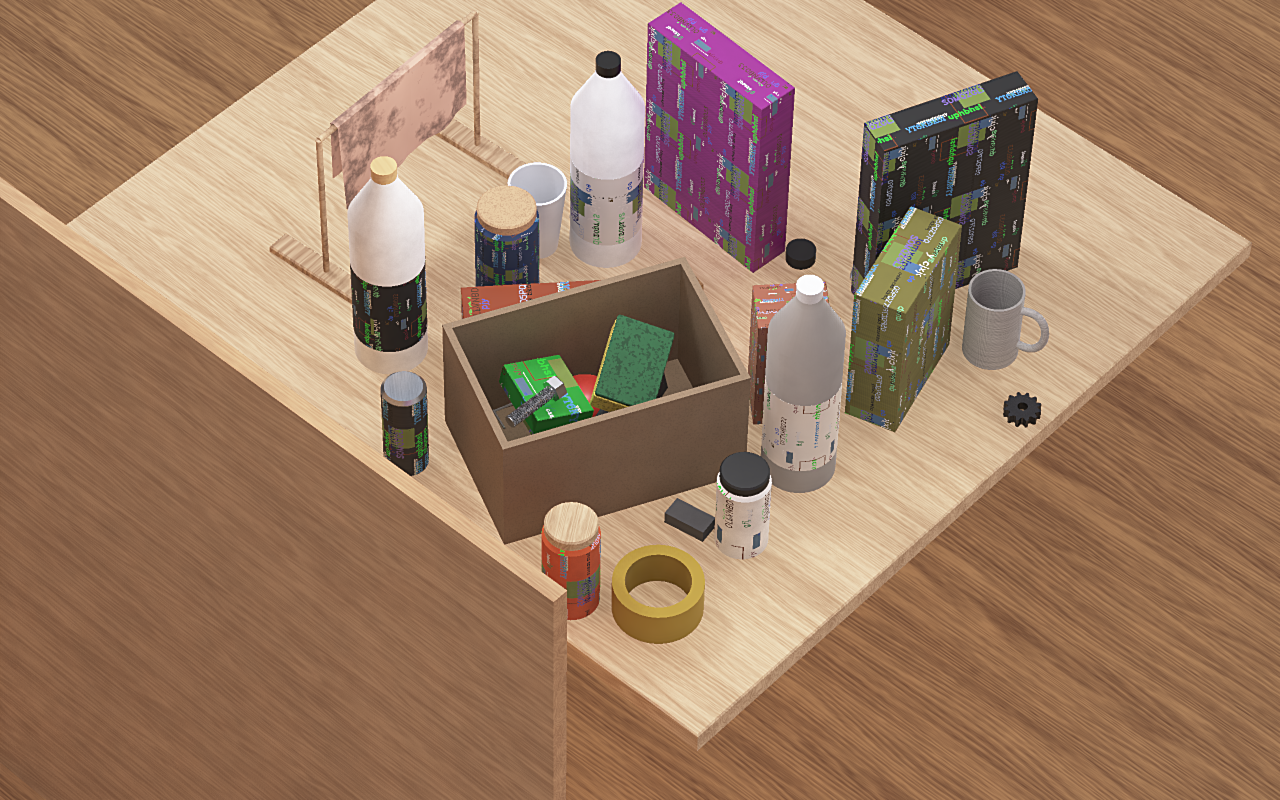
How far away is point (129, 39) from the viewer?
6.469m

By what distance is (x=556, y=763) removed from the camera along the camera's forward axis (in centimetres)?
448.1

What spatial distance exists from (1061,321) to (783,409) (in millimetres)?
458

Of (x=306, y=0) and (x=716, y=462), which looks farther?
(x=306, y=0)

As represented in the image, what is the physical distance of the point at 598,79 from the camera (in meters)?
5.016

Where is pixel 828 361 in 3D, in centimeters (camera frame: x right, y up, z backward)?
(21.2, 4.3, -482.2)

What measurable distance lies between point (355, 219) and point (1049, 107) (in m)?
1.765

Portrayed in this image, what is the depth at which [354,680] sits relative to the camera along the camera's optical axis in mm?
4696

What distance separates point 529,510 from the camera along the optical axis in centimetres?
490.1

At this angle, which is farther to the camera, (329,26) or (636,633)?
(329,26)

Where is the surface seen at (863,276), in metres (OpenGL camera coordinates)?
(0.267, 0.148, -5.139)

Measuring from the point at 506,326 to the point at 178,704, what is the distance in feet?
1.982

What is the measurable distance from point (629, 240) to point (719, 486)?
461mm

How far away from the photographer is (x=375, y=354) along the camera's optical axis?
507.4cm

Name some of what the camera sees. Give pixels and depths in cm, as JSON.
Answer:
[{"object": "box", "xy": [718, 136], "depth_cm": 510.3}, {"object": "bolt", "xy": [537, 401], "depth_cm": 489.2}]

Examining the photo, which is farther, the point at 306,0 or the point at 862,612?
the point at 306,0

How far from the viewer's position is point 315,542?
4566 mm

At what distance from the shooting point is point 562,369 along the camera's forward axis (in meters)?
4.963
